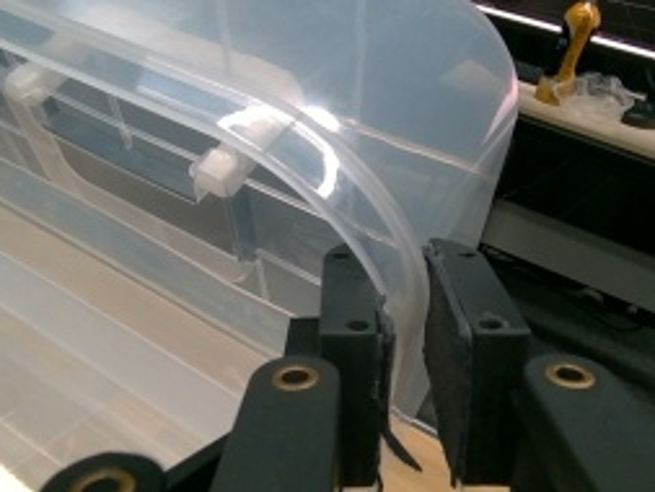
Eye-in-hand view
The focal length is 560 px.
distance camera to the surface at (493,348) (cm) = 7.7
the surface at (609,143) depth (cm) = 90.9
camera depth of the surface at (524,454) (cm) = 7.6
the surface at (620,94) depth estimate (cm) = 104.5
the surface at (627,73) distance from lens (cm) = 127.2
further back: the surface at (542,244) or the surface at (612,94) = surface at (542,244)
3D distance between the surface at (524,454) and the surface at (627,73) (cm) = 143.8
